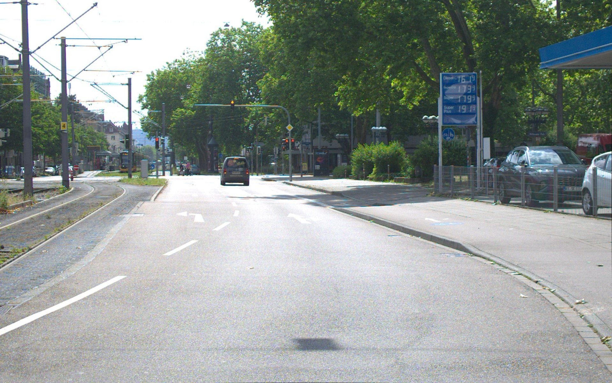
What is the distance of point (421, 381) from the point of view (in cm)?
781

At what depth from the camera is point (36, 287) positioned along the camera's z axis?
41.9 feet

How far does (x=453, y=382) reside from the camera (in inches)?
305

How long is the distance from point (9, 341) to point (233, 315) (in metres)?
2.50

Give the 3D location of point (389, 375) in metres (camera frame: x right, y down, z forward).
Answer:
(0.63, 1.37, 8.00)

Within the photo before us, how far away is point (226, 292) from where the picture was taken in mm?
12427

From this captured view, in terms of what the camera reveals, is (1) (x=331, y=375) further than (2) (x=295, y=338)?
No

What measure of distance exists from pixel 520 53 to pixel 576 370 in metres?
43.8

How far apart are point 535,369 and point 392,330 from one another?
1881 mm

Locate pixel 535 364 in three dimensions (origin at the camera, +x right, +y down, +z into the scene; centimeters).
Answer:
(179, 137, 849)

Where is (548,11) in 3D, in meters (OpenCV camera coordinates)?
(13.01, -9.35, 58.23)

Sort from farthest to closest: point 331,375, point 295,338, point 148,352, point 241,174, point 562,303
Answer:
point 241,174
point 562,303
point 295,338
point 148,352
point 331,375

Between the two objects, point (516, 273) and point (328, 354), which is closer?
point (328, 354)

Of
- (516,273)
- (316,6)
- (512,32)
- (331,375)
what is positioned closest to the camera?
(331,375)

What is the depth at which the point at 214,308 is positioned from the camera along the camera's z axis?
11.3 meters

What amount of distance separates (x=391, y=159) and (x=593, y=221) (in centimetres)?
4672

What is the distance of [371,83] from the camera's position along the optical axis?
209ft

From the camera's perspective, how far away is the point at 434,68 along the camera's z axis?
56599 millimetres

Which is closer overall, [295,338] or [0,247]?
[295,338]

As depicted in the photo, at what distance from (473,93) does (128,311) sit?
2931 centimetres

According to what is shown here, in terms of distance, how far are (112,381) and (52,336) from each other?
6.26 ft

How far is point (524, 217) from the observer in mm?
24989

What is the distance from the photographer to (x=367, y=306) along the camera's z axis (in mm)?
11469
